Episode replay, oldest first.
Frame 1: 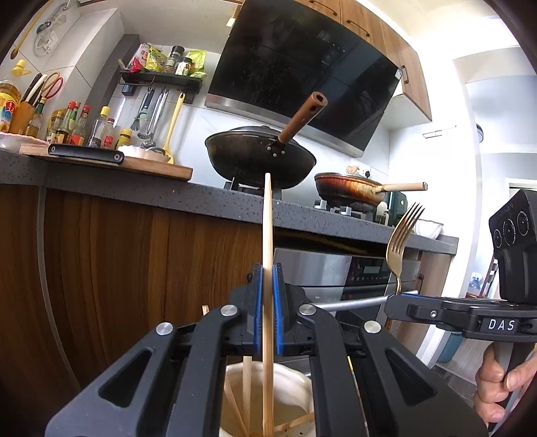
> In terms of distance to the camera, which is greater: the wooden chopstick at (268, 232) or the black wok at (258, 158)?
black wok
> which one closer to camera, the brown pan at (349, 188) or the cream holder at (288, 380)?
cream holder
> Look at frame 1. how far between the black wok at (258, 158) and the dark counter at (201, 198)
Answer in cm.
26.2
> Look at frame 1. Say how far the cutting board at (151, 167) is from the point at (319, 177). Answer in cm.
68.4
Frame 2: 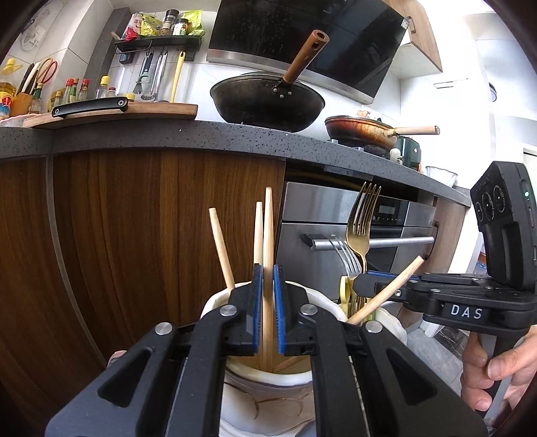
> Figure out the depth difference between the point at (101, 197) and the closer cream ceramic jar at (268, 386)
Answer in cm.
20.7
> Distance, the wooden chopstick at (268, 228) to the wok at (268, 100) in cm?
44.4
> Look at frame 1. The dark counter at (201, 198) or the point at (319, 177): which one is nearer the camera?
dark counter at (201, 198)
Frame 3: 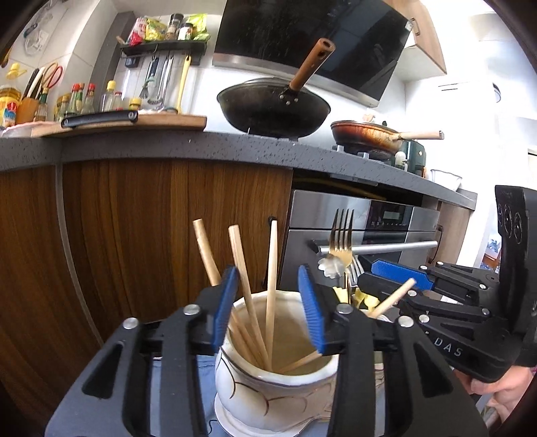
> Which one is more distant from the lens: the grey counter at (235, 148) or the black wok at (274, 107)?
black wok
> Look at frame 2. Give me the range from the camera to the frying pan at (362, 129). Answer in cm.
62.3
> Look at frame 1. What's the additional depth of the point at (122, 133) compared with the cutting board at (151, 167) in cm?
40.6
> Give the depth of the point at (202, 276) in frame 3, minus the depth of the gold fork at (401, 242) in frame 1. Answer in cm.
24.1
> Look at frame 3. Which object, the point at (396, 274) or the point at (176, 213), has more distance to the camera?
point at (176, 213)
